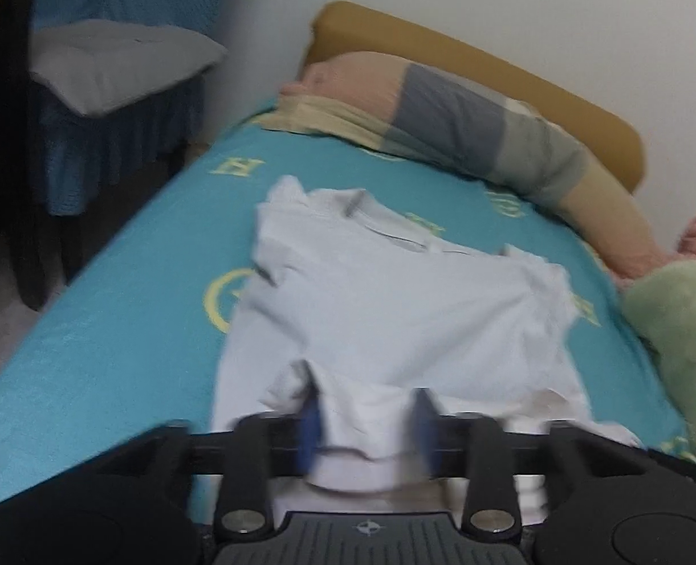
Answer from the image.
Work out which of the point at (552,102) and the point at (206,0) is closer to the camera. The point at (206,0).
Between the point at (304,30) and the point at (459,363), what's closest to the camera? The point at (459,363).
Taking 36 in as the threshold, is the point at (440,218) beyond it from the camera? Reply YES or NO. NO.
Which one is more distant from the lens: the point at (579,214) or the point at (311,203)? The point at (579,214).
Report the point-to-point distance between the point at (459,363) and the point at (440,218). About 9.4 in.
